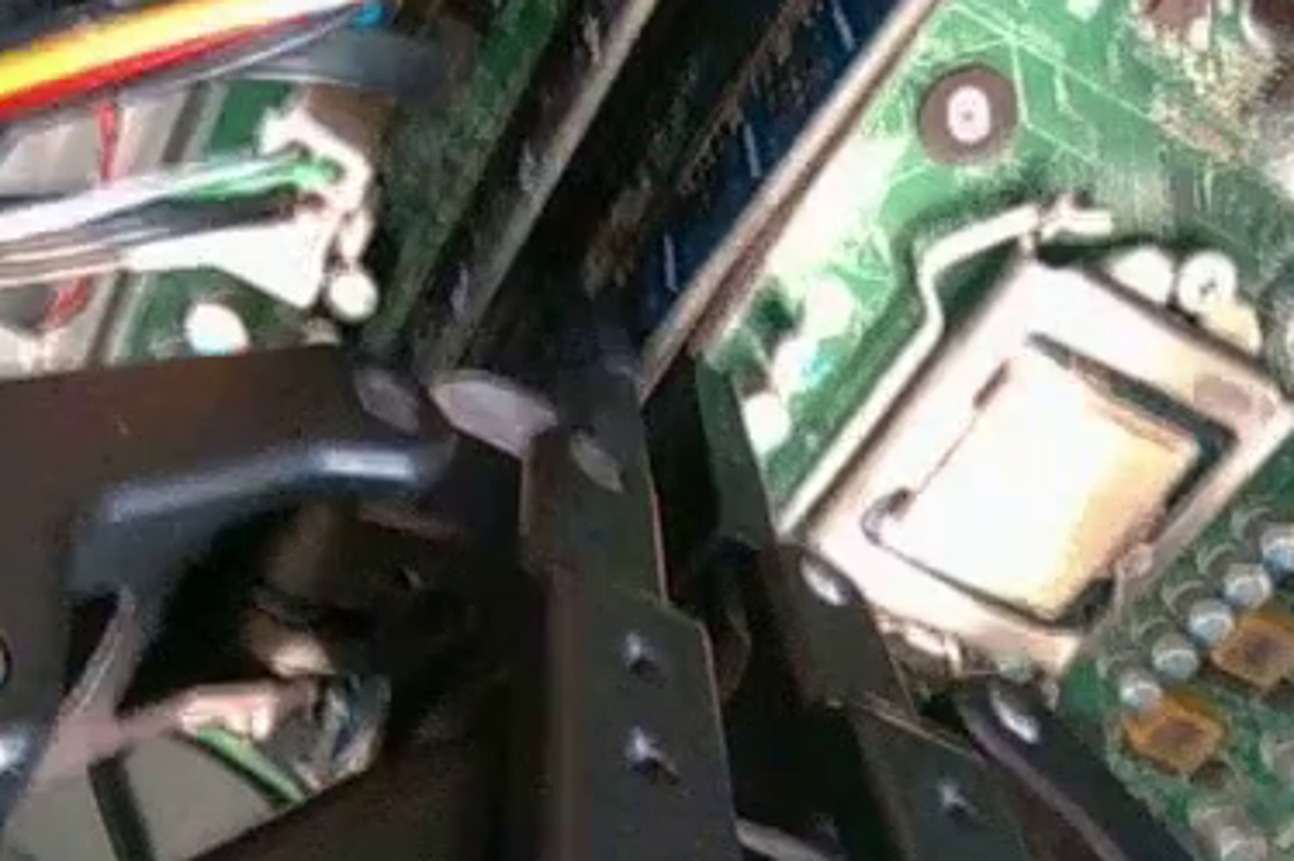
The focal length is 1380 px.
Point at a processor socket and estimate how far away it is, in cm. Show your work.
Location: (1077, 433)
Opposite edges: (912, 619), (1176, 322)
Size in pixels = √((1176 − 912)² + (619 − 322)²) = 397 px
Physical size ≈ 5.4 cm
Depth = focal length × physical size / size in pixels = 1380 × 5.4 / 397 = 18.8 cm
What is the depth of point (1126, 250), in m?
0.171
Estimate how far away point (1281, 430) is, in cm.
18.0
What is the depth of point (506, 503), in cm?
12.0
